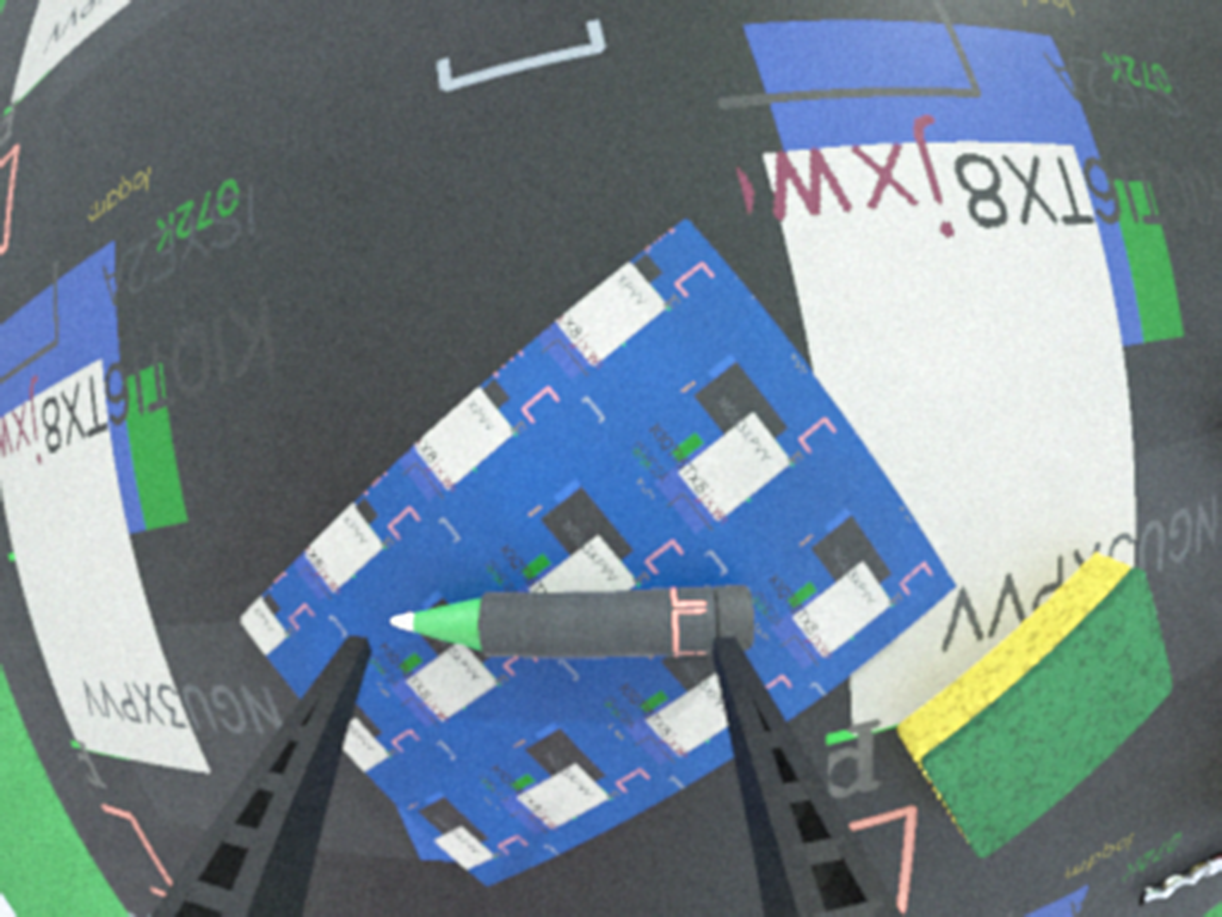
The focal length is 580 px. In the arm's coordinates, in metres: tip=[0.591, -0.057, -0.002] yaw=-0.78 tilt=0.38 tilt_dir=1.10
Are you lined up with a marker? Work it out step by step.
Marker: at (593, 622)
Where the gripper would land: (559, 603)
Gap right in the picture: about 0.008 m
Gap up in the picture: about -0.003 m
Picture right, in the arm's axes = (cos(yaw), sin(yaw)) = (cos(-0.78), sin(-0.78)) = (0.711, -0.703)
Picture up, in the arm's axes = (-sin(yaw), cos(yaw)) = (0.703, 0.711)
Move = gap right * picture right + gap up * picture up = 0.008 * (0.711, -0.703) + (-0.003) * (0.703, 0.711) = (0.004, -0.008) m
Goal = tip + move = (0.591, -0.057) + (0.004, -0.008) = (0.595, -0.065) m
Distance to move = sqrt(0.004^2 + (-0.008)^2) = 0.009 m
Lined up (within 0.02 m)? 0.009 < 0.02, so yes
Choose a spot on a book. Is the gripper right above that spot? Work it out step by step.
Book: at (605, 495)
Where the gripper would land: (559, 603)
Gap right in the picture: about 0.011 m
Gap up in the picture: about 0.025 m
Picture right, in the arm's axes = (cos(yaw), sin(yaw)) = (cos(-0.78), sin(-0.78)) = (0.711, -0.703)
Picture up, in the arm's axes = (-sin(yaw), cos(yaw)) = (0.703, 0.711)
Move = gap right * picture right + gap up * picture up = 0.011 * (0.711, -0.703) + 0.025 * (0.703, 0.711) = (0.025, 0.010) m
Goal = tip + move = (0.591, -0.057) + (0.025, 0.010) = (0.616, -0.047) m
Distance to move = sqrt(0.025^2 + 0.010^2) = 0.027 m
Lined up (within 0.02 m)? 0.027 >= 0.02, so no
